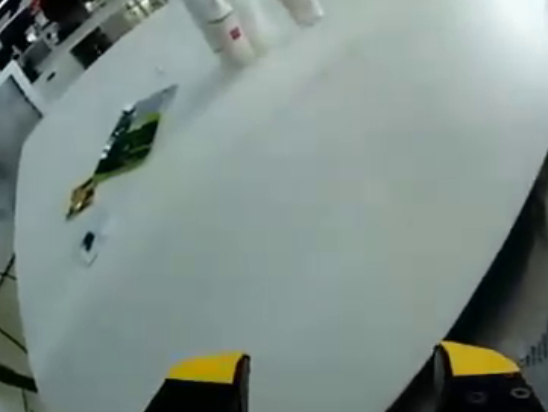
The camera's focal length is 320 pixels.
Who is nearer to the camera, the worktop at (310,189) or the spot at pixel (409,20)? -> the worktop at (310,189)
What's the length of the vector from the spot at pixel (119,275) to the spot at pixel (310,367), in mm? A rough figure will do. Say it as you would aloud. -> two hundred eighteen millimetres
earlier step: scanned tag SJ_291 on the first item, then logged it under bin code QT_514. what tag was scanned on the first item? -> the tag scanned on the first item was SJ_291.
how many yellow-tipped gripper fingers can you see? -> two fingers
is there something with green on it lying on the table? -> yes, there's a shiny green packet-like thing lying on the left side of the table.
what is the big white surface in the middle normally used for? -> it's a table, normally used for putting things on or working at.
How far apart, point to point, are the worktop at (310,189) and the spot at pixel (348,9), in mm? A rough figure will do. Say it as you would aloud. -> three hundred twenty-nine millimetres
